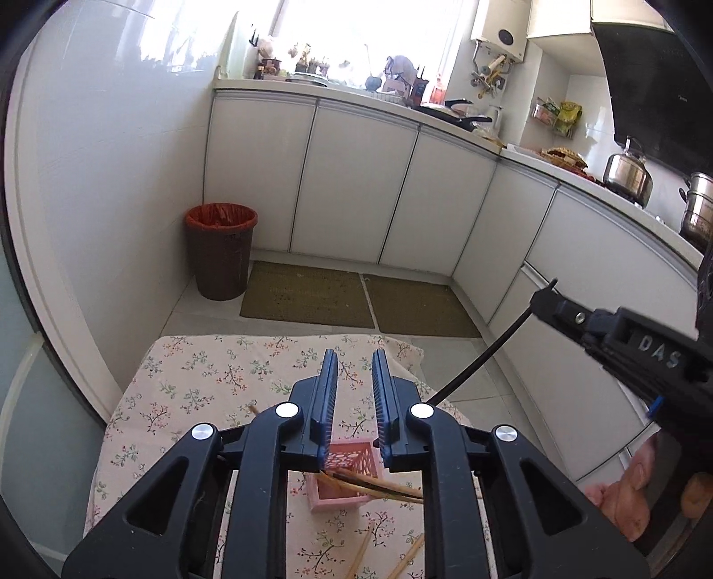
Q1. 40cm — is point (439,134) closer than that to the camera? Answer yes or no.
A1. no

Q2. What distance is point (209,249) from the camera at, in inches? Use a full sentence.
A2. Along the camera's viewing axis, point (209,249) is 31.1in out.

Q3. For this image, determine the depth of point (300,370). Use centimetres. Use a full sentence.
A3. The distance from the camera to point (300,370) is 45.2cm.

